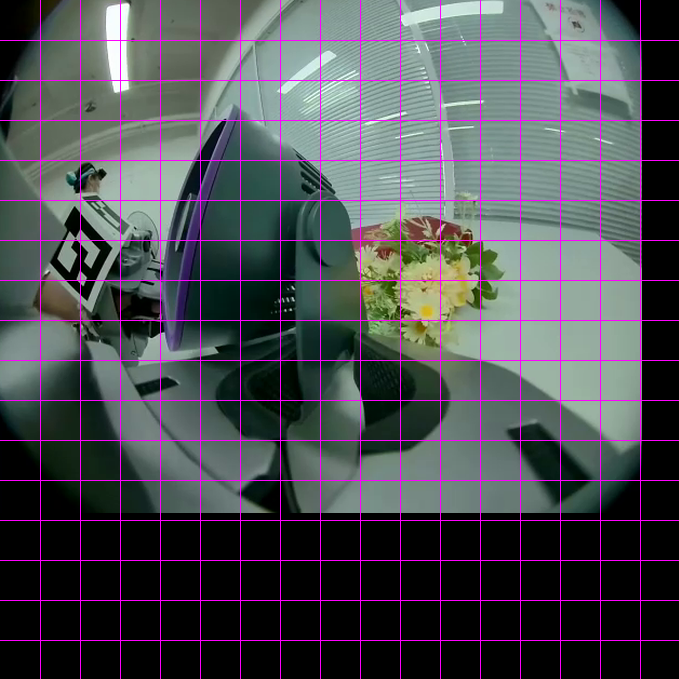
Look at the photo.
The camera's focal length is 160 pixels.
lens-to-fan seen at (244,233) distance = 6.6 centimeters
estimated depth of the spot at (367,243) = 30.1 centimeters
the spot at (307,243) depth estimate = 8.1 centimeters
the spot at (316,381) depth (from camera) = 8.6 centimeters
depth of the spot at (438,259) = 13.3 centimeters
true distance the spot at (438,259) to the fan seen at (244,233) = 15.9 centimeters
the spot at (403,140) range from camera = 52.7 centimeters
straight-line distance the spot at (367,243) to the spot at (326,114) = 80.9 centimeters
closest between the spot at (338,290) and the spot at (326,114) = the spot at (338,290)
